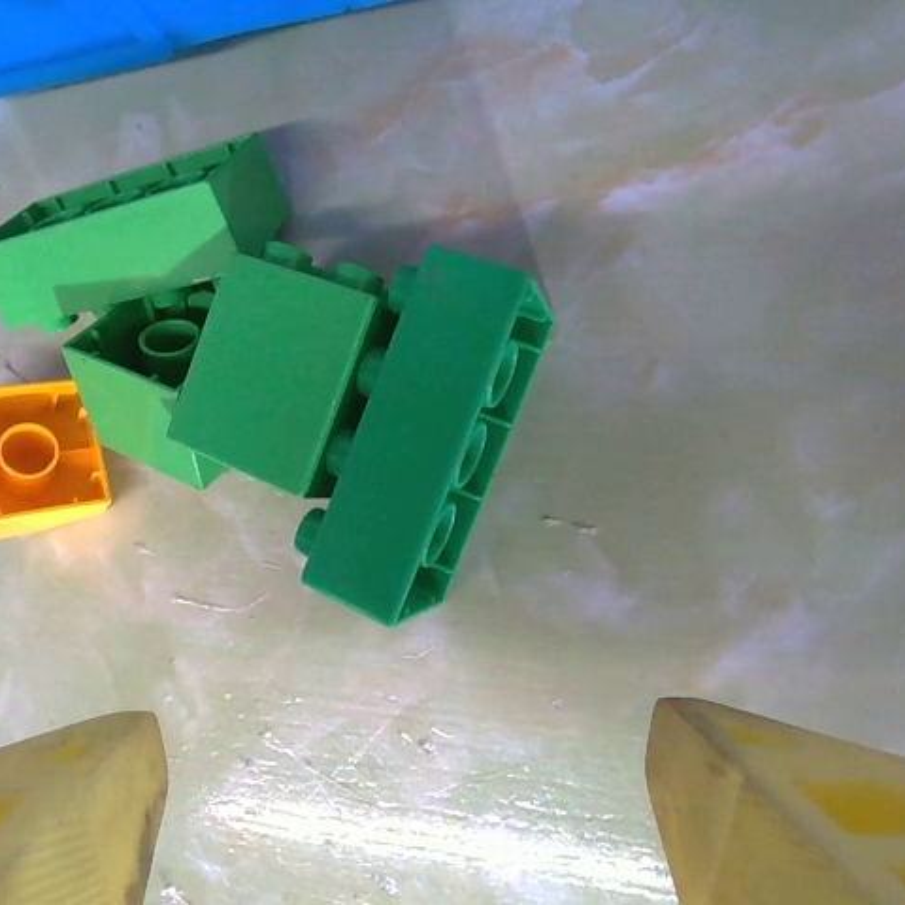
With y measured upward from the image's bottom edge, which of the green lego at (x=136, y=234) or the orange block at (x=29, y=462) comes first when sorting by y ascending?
the orange block

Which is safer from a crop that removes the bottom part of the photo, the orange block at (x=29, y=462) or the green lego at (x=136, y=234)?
the green lego

